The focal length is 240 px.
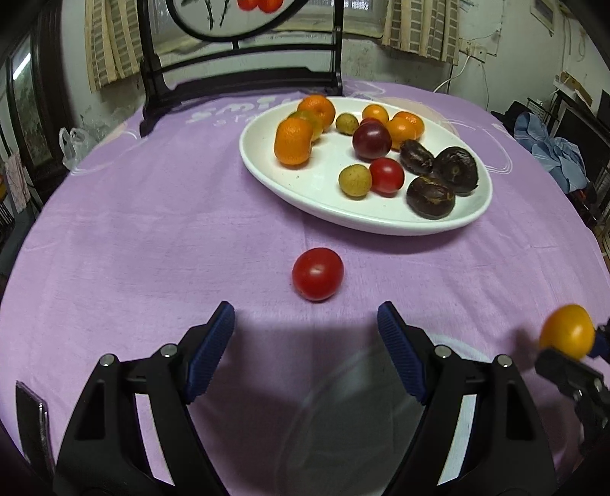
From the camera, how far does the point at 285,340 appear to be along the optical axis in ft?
0.40

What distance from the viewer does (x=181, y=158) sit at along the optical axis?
23.3 centimetres

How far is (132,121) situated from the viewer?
33.9 centimetres

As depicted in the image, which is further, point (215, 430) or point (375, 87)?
point (375, 87)

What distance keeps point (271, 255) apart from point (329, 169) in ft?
0.34

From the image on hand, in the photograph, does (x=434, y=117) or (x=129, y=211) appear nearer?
(x=129, y=211)

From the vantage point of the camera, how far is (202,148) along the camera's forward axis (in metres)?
0.24

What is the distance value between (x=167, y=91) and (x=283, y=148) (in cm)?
35.0

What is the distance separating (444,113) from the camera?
1.089ft

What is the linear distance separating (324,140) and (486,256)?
0.684ft

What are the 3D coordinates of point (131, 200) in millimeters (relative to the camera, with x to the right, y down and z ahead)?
(-178, -43, 191)

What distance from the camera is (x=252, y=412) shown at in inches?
3.79

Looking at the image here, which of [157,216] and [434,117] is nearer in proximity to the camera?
[157,216]

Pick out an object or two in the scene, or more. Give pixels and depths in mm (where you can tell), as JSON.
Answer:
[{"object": "loose red tomato", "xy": [317, 273], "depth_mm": 124}, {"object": "white oval plate", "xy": [324, 198]}, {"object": "yellow-orange fruit", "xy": [567, 332]}]

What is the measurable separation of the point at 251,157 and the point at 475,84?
128.7 centimetres

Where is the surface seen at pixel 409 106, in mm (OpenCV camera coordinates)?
(185, -240, 334)

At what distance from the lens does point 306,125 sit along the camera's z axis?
0.19m

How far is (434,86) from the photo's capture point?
804 millimetres
